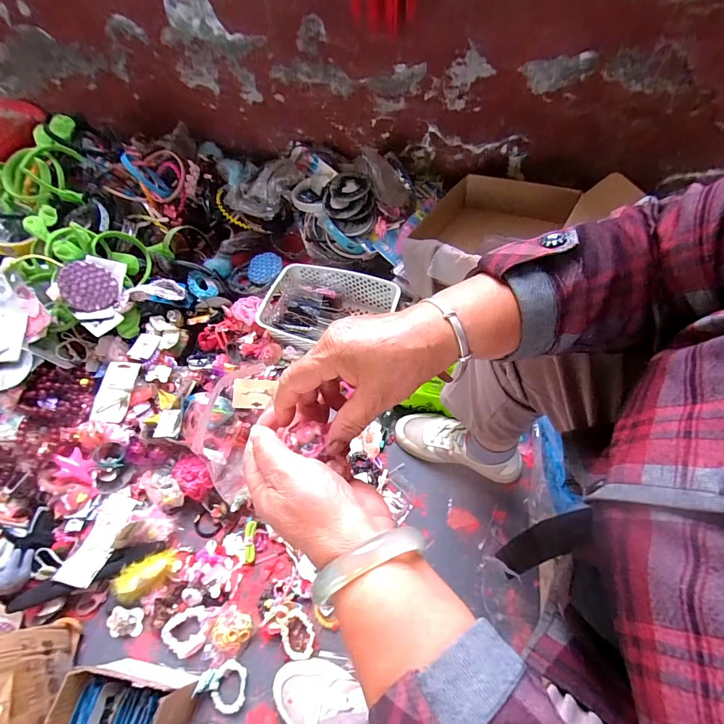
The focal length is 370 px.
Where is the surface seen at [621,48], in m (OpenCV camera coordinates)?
(0.548, -0.660, 0.790)

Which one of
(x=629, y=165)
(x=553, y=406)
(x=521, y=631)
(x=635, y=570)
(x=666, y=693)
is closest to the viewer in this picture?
(x=666, y=693)

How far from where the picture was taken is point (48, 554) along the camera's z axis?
649mm

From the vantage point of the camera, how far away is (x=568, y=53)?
2.670ft

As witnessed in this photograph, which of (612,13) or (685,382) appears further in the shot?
(612,13)

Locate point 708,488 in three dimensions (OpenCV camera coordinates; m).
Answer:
(0.172, 0.063, 0.186)

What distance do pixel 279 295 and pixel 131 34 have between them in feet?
2.62

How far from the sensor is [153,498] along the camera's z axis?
0.71 metres

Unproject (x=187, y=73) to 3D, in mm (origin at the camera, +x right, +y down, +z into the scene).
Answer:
(-487, -807, 1047)

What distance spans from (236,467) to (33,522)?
361mm

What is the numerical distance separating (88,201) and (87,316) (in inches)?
12.24

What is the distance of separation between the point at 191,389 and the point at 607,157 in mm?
1192

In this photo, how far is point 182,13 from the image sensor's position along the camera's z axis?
931mm

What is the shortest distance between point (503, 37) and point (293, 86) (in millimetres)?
531

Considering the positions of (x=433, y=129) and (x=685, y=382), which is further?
(x=433, y=129)

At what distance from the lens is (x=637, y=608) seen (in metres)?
0.20

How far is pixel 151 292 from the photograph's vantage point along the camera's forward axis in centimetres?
83.8

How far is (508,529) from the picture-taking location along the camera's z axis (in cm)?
68.5

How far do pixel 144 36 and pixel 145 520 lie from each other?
120.8 centimetres

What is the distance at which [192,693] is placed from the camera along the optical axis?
579 millimetres

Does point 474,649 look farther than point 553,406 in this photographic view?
No

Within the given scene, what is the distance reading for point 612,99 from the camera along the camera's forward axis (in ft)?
2.89

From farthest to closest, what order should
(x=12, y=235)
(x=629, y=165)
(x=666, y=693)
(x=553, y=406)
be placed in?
1. (x=629, y=165)
2. (x=12, y=235)
3. (x=553, y=406)
4. (x=666, y=693)
